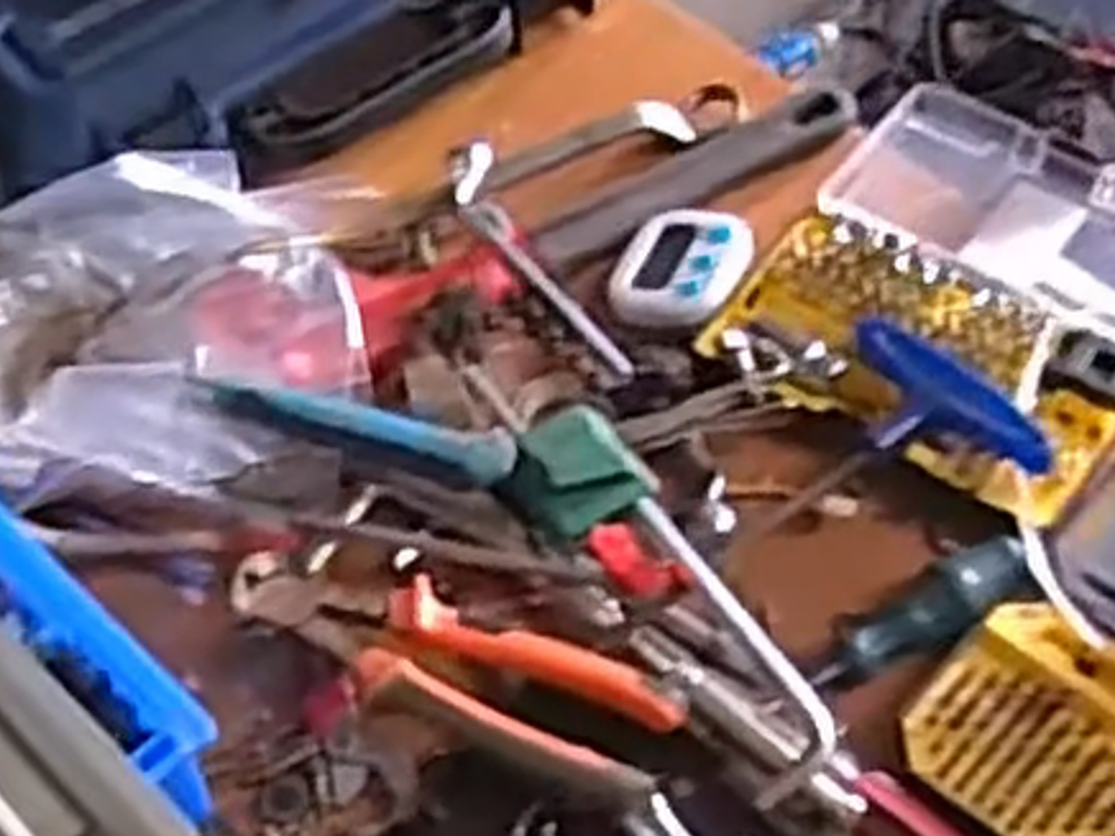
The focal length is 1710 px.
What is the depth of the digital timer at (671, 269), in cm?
85.2
